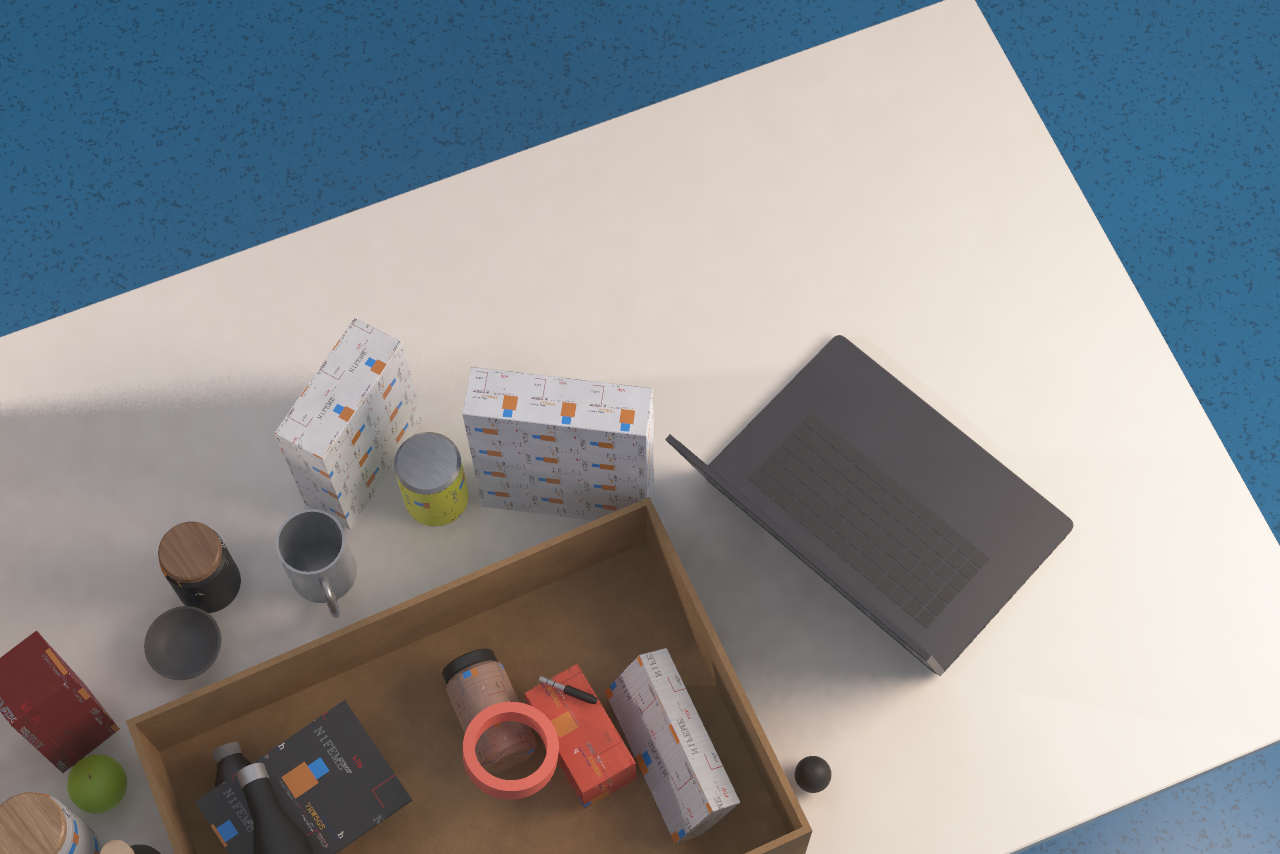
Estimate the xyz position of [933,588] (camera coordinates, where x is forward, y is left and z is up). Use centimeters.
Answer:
(237.8, -32.8, -18.0)

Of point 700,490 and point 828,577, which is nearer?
point 828,577

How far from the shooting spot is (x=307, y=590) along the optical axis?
2.355 meters

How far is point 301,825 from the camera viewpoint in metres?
2.226

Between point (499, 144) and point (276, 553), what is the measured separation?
42.98 inches

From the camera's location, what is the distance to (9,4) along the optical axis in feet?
11.239

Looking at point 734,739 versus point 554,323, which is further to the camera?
point 554,323

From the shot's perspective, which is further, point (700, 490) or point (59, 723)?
point (700, 490)

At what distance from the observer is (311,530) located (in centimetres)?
237.9

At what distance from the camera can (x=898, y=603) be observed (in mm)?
2372

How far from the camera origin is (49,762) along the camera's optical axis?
7.623 feet

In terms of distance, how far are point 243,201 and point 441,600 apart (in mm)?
1195

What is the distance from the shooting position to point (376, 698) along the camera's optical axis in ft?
7.694

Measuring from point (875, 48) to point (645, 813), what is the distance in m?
1.010

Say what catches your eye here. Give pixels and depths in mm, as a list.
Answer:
- ball (812, 774): 2271 mm
- box (671, 746): 2240 mm

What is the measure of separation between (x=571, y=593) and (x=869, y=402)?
16.24 inches

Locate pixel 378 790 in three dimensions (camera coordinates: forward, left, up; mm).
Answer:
(2239, 275, -382)

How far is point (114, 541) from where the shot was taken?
95.38 inches
